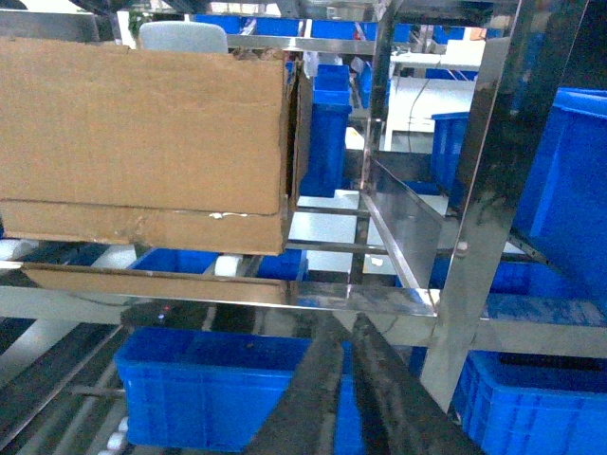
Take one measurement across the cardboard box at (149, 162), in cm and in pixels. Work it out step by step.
Real span ≈ 18.1 cm
Opposite edges: (144, 244), (157, 51)
Apparent span = √((157 − 144)² + (244 − 51)²) = 193 px
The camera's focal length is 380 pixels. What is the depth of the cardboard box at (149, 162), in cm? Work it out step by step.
Depth = focal length × real span / apparent span = 380 × 18.1 / 193 = 35.6 cm
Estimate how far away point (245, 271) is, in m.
0.376
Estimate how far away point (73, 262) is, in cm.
42.3
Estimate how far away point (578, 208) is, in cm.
36.8
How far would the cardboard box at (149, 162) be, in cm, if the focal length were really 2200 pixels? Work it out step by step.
Depth = focal length × real span / apparent span = 2200 × 18.1 / 193 = 206.3 cm
